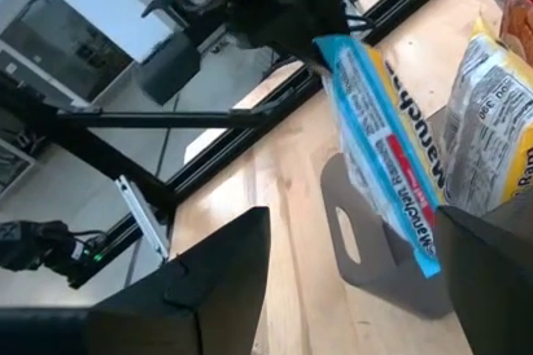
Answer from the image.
distance, fingertips to the blue-topped yellow snack pouch @ column 388, row 139 - 12.3 centimeters.
